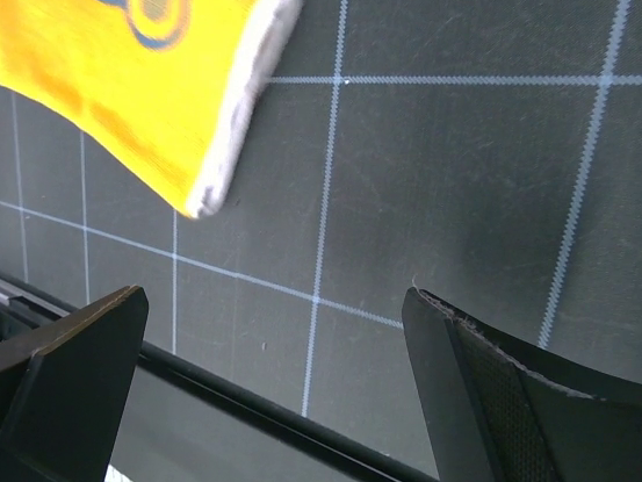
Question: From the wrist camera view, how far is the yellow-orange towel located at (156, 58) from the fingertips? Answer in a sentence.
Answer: The distance separating the yellow-orange towel from the fingertips is 7.0 inches.

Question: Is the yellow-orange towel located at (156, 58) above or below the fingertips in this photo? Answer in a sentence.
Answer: In the photo, the yellow-orange towel located at (156, 58) is above the fingertips.

